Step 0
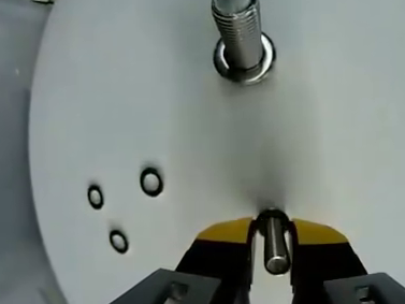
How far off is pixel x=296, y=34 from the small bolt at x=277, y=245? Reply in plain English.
Pixel x=296, y=34 lies at a distance from the small bolt at x=277, y=245 of about 0.126 m.
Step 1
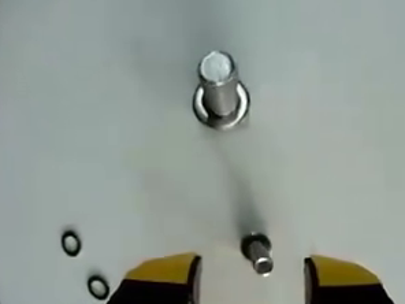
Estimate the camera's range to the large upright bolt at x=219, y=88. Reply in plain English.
The camera sees the large upright bolt at x=219, y=88 at a depth of 0.133 m.
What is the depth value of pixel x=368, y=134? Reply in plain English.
Relative to the camera, pixel x=368, y=134 sits at a depth of 0.177 m.
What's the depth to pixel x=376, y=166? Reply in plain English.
From where the picture was taken, pixel x=376, y=166 is about 0.173 m away.
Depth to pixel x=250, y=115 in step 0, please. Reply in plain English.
The camera's distance to pixel x=250, y=115 in step 0 comes out to 0.131 m.
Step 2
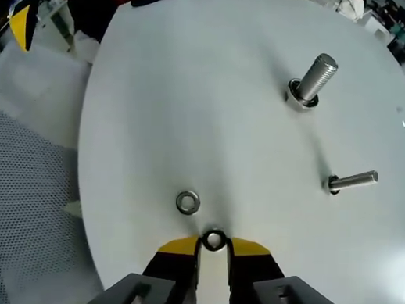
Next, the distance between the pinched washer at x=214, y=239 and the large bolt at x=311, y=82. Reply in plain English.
Between the pinched washer at x=214, y=239 and the large bolt at x=311, y=82, the distance is 0.154 m.
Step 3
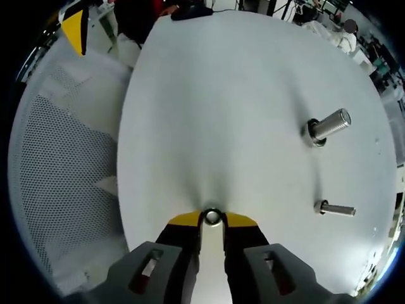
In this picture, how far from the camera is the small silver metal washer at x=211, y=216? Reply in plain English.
The small silver metal washer at x=211, y=216 is at a depth of 0.121 m.
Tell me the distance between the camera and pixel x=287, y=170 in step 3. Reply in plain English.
The camera sees pixel x=287, y=170 in step 3 at a depth of 0.127 m.
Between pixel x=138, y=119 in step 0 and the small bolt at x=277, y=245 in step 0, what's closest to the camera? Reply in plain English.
When pixel x=138, y=119 in step 0 and the small bolt at x=277, y=245 in step 0 are compared by distance to the camera, the closer is the small bolt at x=277, y=245 in step 0.
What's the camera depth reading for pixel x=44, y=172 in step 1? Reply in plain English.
The camera is separated from pixel x=44, y=172 in step 1 by 0.204 m.
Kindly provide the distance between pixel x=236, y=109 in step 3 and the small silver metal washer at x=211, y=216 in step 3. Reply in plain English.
Straight-line distance, pixel x=236, y=109 in step 3 to the small silver metal washer at x=211, y=216 in step 3: 0.115 m.
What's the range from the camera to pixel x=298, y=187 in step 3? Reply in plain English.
From where the picture was taken, pixel x=298, y=187 in step 3 is about 0.122 m away.
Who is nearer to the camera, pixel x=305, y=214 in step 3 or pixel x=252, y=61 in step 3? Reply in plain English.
Measured from the camera, the closer of pixel x=305, y=214 in step 3 and pixel x=252, y=61 in step 3 is pixel x=305, y=214 in step 3.
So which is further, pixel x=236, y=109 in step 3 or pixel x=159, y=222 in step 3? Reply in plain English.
Checking pixel x=236, y=109 in step 3 against pixel x=159, y=222 in step 3, the farther from the camera turns out to be pixel x=236, y=109 in step 3.
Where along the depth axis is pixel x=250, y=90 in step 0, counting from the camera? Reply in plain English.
Relative to the camera, pixel x=250, y=90 in step 0 sits at a depth of 0.132 m.
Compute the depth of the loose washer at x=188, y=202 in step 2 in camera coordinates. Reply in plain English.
Seen from the camera, the loose washer at x=188, y=202 in step 2 lies at a depth of 0.126 m.
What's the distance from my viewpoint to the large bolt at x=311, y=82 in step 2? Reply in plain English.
Measured from the camera, the large bolt at x=311, y=82 in step 2 is 0.111 m away.
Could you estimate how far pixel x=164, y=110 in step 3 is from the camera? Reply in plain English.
Pixel x=164, y=110 in step 3 is at a depth of 0.144 m.
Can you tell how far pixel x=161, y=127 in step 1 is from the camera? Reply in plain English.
Pixel x=161, y=127 in step 1 lies at roughly 0.197 m from the camera.
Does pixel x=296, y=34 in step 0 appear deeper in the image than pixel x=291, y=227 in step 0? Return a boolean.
True
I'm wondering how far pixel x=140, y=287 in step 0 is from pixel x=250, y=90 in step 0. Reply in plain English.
The Euclidean distance from pixel x=250, y=90 in step 0 to pixel x=140, y=287 in step 0 measures 0.117 m.
